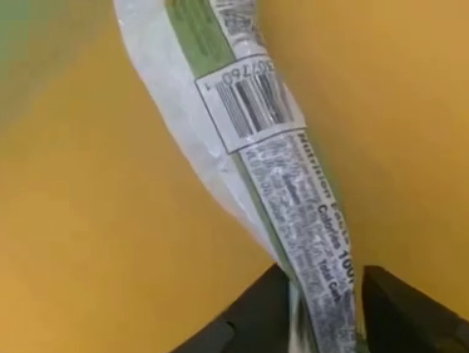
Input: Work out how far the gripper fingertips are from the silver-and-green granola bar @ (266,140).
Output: 43 mm.
